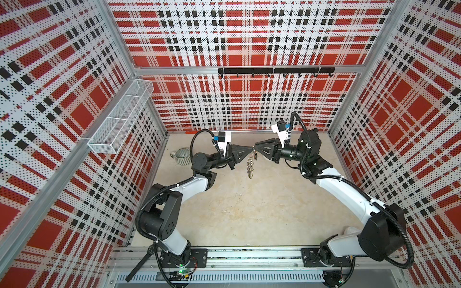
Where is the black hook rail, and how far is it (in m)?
(252, 71), 0.910 m
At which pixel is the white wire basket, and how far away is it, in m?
(140, 92), 0.919 m
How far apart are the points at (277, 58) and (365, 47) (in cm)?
42.6
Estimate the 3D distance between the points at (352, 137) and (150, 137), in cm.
125.2
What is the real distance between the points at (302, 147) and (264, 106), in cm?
62.2
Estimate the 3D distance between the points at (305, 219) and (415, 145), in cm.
53.5
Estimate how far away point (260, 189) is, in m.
0.970
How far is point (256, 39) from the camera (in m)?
0.826
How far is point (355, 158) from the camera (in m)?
1.029
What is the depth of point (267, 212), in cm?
88.8
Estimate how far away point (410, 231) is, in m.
0.694
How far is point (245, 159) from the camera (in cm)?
70.1
